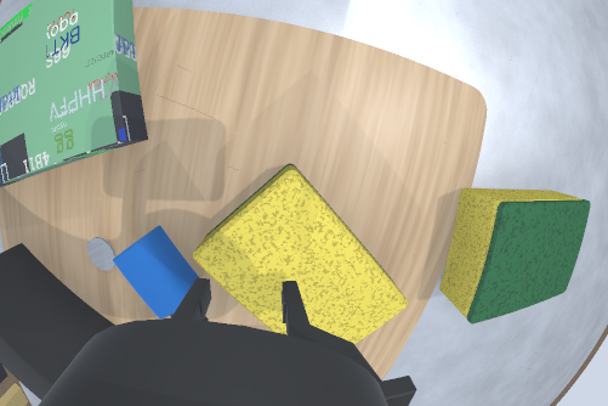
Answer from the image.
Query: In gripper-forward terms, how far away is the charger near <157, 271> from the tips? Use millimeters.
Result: 12
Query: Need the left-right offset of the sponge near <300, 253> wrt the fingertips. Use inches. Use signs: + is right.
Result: 0.9
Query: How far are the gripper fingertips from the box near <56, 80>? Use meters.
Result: 0.143
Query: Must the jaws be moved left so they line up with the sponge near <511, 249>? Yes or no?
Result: no
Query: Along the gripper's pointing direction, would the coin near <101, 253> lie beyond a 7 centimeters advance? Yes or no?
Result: no
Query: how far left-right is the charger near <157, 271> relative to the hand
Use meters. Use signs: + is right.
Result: -0.044
